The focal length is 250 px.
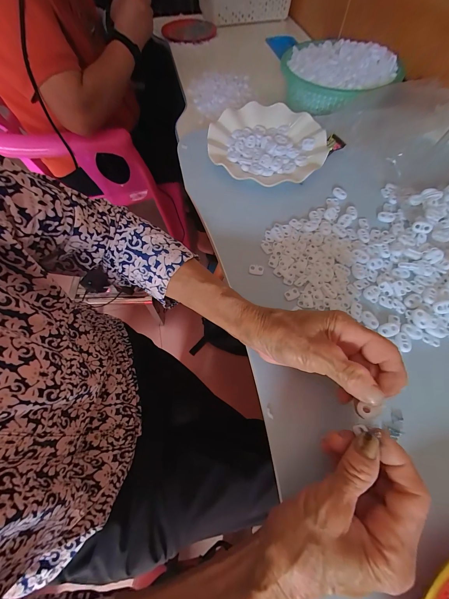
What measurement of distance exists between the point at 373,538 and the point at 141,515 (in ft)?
0.926

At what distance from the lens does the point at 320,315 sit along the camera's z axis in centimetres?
21.7

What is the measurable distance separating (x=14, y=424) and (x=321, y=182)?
45.3cm

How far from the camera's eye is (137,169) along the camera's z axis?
0.703m

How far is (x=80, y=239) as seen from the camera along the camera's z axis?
0.249m

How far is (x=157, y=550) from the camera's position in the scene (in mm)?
297

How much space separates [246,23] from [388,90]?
30.04 inches

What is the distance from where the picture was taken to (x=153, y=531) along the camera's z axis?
30.9cm

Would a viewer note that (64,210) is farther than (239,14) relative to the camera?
No

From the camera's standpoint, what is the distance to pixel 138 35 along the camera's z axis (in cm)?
63.3

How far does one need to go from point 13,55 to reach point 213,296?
61.9 centimetres

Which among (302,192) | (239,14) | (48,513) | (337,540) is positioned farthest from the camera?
(239,14)

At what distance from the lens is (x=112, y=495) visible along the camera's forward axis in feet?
0.981

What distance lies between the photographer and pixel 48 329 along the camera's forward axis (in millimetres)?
238

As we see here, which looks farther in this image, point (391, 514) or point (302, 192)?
point (302, 192)

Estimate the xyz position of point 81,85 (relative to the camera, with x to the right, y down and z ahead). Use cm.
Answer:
(-29.4, -44.0, 52.1)

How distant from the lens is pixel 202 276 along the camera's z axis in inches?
10.41

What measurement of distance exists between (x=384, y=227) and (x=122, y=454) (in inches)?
17.79

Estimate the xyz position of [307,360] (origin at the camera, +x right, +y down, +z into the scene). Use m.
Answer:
(0.066, 0.048, 0.200)

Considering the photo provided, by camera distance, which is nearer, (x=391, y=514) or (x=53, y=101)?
(x=391, y=514)

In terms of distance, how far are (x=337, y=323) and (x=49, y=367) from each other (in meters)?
0.254

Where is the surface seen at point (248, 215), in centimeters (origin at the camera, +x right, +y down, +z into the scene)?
(4.5, -15.7, 47.1)

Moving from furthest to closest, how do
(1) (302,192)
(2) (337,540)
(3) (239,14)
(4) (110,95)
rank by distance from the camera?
(3) (239,14) → (4) (110,95) → (1) (302,192) → (2) (337,540)
